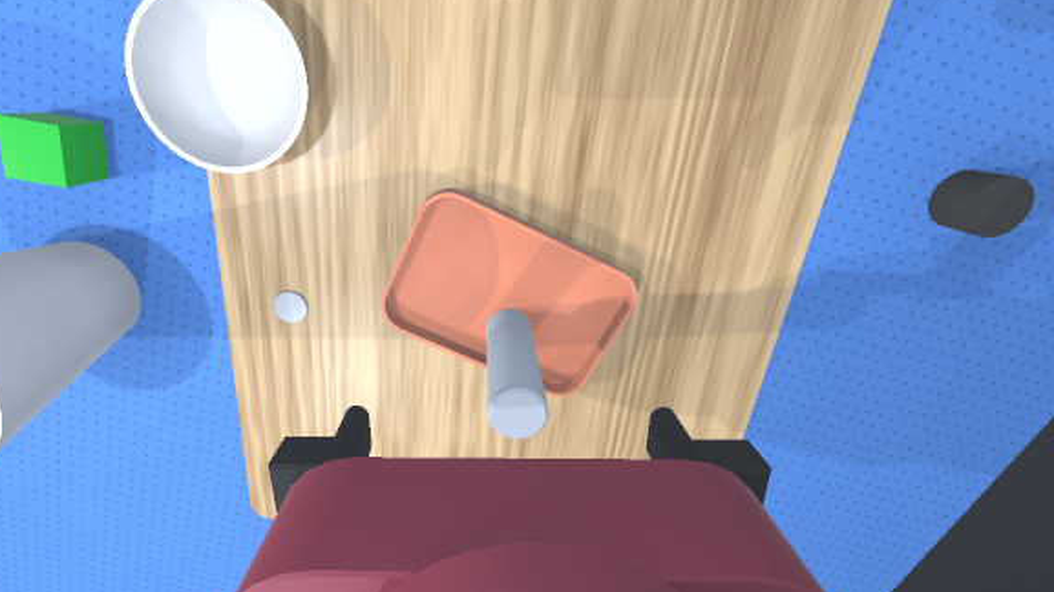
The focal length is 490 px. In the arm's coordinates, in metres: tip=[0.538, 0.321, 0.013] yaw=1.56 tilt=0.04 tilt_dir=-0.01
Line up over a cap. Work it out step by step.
Cap: at (981, 203)
Going straight down, the gripper lands at: (505, 393)
Offset right in the image ~ 0.231 m
Offset up in the image ~ 0.065 m
Image right, in the arm's axes = (cos(yaw), sin(yaw)) = (cos(1.56), sin(1.56)) = (0.011, 1.000)
Image up, in the arm's axes = (-sin(yaw), cos(yaw)) = (-1.000, 0.011)
Move = offset right * image right + offset up * image up = 0.231 * (0.011, 1.000) + 0.065 * (-1.000, 0.011) = (-0.062, 0.232) m
Target = tip + move = (0.538, 0.321) + (-0.062, 0.232) = (0.476, 0.553) m
Distance to move = sqrt((-0.062)**2 + 0.232**2) = 0.240 m
Lined up before the move (within 0.02 m)? 0.240 >= 0.02, so no
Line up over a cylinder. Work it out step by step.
Cylinder: at (514, 377)
Going straight down, the gripper lands at: (505, 393)
Offset right in the image ~ 0.004 m
Offset up in the image ~ 0.002 m
Image right, in the arm's axes = (cos(yaw), sin(yaw)) = (cos(1.56), sin(1.56)) = (0.011, 1.000)
Image up, in the arm's axes = (-sin(yaw), cos(yaw)) = (-1.000, 0.011)
Move = offset right * image right + offset up * image up = 0.004 * (0.011, 1.000) + 0.002 * (-1.000, 0.011) = (-0.002, 0.004) m
Target = tip + move = (0.538, 0.321) + (-0.002, 0.004) = (0.536, 0.325) m
Distance to move = sqrt((-0.002)**2 + 0.004**2) = 0.004 m
Lined up before the move (within 0.02 m)? 0.004 < 0.02, so yes
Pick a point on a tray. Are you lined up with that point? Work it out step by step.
Tray: at (497, 273)
Going straight down, the gripper lands at: (505, 393)
Offset right in the image ~ -0.001 m
Offset up in the image ~ 0.024 m
Image right, in the arm's axes = (cos(yaw), sin(yaw)) = (cos(1.56), sin(1.56)) = (0.011, 1.000)
Image up, in the arm's axes = (-sin(yaw), cos(yaw)) = (-1.000, 0.011)
Move = offset right * image right + offset up * image up = -0.001 * (0.011, 1.000) + 0.024 * (-1.000, 0.011) = (-0.024, -0.001) m
Target = tip + move = (0.538, 0.321) + (-0.024, -0.001) = (0.514, 0.320) m
Distance to move = sqrt((-0.024)**2 + (-0.001)**2) = 0.024 m
Lined up (within 0.02 m)? 0.024 >= 0.02, so no
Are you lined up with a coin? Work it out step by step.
Coin: at (291, 306)
Going straight down, the gripper lands at: (505, 393)
Offset right in the image ~ -0.121 m
Offset up in the image ~ 0.004 m
Image right, in the arm's axes = (cos(yaw), sin(yaw)) = (cos(1.56), sin(1.56)) = (0.011, 1.000)
Image up, in the arm's axes = (-sin(yaw), cos(yaw)) = (-1.000, 0.011)
Move = offset right * image right + offset up * image up = -0.121 * (0.011, 1.000) + 0.004 * (-1.000, 0.011) = (-0.005, -0.121) m
Target = tip + move = (0.538, 0.321) + (-0.005, -0.121) = (0.533, 0.200) m
Distance to move = sqrt((-0.005)**2 + (-0.121)**2) = 0.121 m
Lined up (within 0.02 m)? 0.121 >= 0.02, so no
